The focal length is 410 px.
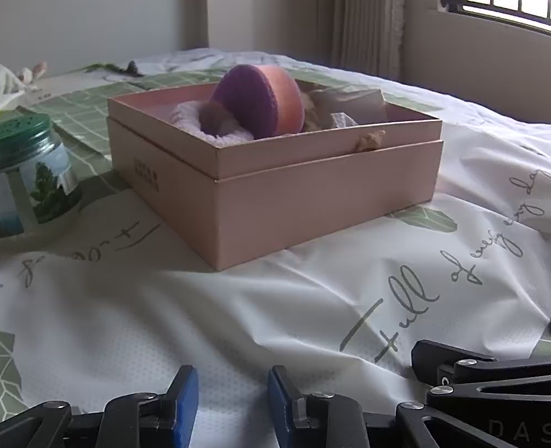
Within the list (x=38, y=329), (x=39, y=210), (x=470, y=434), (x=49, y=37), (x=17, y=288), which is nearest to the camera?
(x=470, y=434)

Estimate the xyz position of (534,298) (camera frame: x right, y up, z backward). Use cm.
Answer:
(15.8, -3.9, -21.0)

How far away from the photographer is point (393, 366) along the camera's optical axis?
0.167 m

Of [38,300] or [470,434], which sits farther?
[38,300]

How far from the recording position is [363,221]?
0.267 meters

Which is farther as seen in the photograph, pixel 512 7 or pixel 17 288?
pixel 512 7

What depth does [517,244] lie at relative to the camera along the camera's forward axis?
10.02 inches

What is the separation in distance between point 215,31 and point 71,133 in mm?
1247

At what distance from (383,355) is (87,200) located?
0.240 meters

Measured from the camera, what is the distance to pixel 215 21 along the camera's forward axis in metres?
1.485

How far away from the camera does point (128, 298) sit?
7.48 inches

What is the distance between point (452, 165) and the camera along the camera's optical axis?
1.171 feet

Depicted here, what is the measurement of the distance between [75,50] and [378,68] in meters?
1.244

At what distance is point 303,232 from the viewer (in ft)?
0.778

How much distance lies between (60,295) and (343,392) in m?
0.149

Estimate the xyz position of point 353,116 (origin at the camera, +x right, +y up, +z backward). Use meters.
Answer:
(0.068, 0.094, -0.347)

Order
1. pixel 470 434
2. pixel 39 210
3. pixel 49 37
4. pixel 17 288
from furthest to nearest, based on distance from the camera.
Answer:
pixel 49 37 > pixel 39 210 > pixel 17 288 > pixel 470 434

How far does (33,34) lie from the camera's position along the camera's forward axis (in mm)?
1144

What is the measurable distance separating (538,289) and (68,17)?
5.043 ft

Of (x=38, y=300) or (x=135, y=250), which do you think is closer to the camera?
(x=38, y=300)

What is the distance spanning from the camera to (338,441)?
74 mm

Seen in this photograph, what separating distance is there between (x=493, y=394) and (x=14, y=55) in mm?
1540

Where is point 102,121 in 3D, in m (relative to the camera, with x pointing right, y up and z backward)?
(-0.217, 0.138, -0.488)
